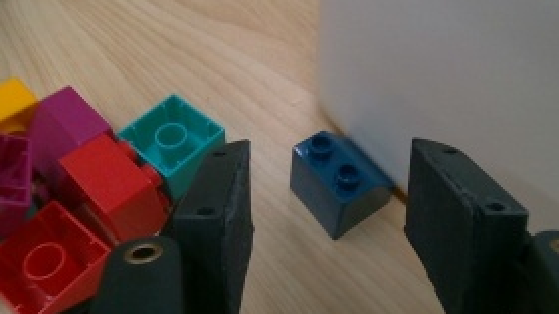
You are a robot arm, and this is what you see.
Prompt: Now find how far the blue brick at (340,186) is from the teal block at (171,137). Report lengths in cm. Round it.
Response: 7 cm

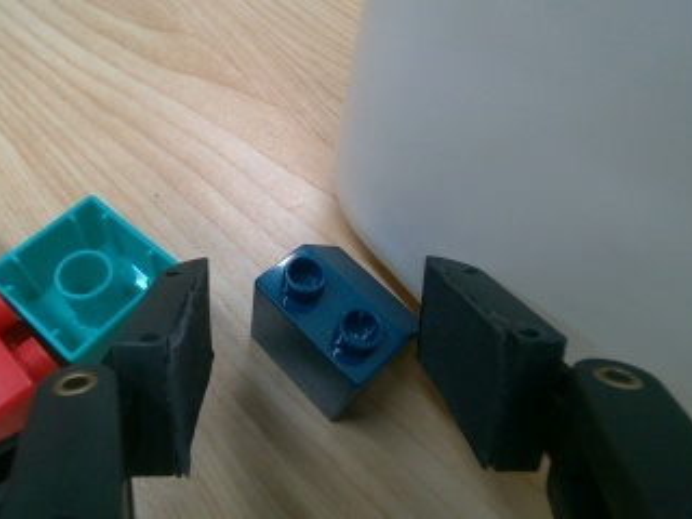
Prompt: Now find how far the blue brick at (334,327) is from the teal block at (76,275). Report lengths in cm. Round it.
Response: 6 cm

